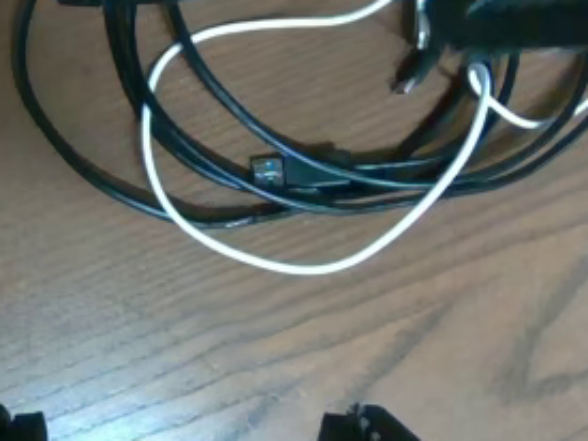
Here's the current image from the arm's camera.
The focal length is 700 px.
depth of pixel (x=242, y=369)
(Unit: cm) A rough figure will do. 28 cm.
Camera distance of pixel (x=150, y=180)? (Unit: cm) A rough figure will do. 26 cm.
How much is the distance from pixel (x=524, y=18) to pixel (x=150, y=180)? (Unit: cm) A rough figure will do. 15 cm.
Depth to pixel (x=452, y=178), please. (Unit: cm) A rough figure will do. 31 cm.
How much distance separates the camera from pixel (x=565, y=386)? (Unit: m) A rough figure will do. 0.34 m.
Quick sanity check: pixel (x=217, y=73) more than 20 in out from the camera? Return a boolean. False
